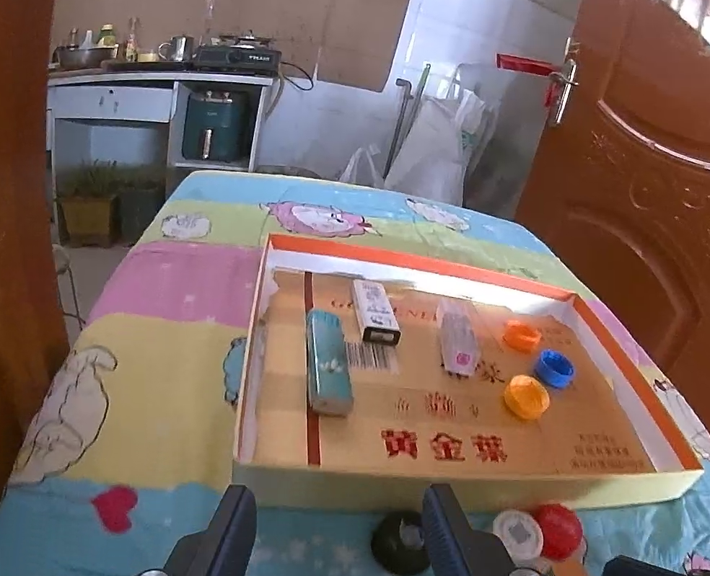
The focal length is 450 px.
Question: depth from camera for the kitchen counter at x=152, y=86
Round it. Spell it out.
Answer: One hundred forty centimetres

Question: How far into the scene is the spot at pixel x=107, y=458, counting from the camera? Round it. Spell it out.
Answer: Seventeen centimetres

Question: How far back from the lens is the colourful cartoon cloth at x=145, y=396? Round it. Spell it out.
Answer: Twenty-one centimetres

Question: More than 30 centimetres between the camera and the black cap at x=401, y=544? (yes/no)
Answer: No

Question: Now find how far the colourful cartoon cloth at x=145, y=396 is from the kitchen counter at x=152, y=86. Round it. Spell it out.
Answer: One hundred fifty-eight centimetres

